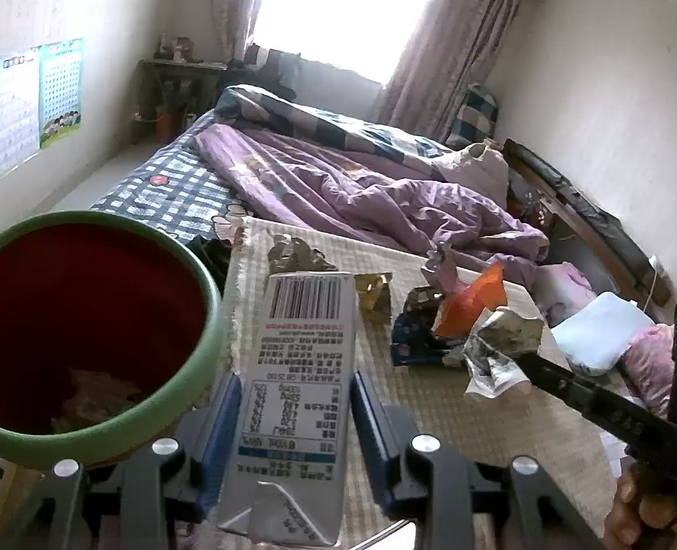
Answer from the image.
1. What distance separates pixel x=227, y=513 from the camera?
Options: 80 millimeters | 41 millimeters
80 millimeters
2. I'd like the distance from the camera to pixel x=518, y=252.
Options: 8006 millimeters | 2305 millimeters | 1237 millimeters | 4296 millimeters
1237 millimeters
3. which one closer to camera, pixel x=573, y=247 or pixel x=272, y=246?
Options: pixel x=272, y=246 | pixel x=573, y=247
pixel x=272, y=246
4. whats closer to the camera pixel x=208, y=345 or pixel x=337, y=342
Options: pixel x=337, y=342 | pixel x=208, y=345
pixel x=337, y=342
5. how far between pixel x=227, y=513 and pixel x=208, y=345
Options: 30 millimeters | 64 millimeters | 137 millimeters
137 millimeters
